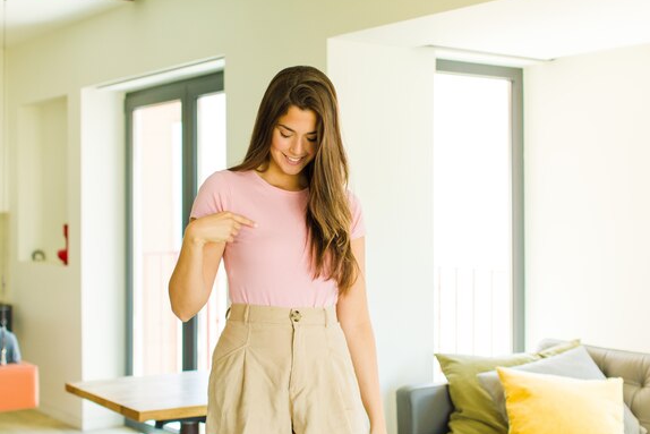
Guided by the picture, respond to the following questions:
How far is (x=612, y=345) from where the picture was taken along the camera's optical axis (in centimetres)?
421

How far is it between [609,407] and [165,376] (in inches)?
70.5

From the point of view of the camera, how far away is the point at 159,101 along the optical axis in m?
5.62

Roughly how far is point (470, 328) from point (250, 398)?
293 centimetres

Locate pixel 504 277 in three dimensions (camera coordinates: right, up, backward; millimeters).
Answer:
(831, -278, -4666)

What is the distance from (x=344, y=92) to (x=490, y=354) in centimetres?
158

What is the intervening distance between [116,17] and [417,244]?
2345 millimetres

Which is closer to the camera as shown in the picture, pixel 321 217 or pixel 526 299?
pixel 321 217

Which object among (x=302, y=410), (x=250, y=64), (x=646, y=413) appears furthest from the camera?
(x=250, y=64)

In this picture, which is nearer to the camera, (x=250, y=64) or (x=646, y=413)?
(x=646, y=413)

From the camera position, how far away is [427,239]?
4.13 meters

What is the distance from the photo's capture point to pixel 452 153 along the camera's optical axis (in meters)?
4.65

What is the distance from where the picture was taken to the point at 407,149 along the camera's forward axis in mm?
4047

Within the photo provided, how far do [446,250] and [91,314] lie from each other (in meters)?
2.29

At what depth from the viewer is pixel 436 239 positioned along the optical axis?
466 centimetres

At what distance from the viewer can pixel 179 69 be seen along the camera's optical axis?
16.6 ft

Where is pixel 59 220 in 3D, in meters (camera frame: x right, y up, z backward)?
(-1.75, -0.02, -6.62)

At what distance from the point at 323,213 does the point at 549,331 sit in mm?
2744

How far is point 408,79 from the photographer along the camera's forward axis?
4048mm

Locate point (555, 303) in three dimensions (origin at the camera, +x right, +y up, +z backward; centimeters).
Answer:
(102, -38, -448)

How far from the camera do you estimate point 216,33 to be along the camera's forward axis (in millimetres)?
4573

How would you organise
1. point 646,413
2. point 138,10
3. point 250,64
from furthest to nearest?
1. point 138,10
2. point 250,64
3. point 646,413

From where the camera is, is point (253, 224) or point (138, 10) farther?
point (138, 10)
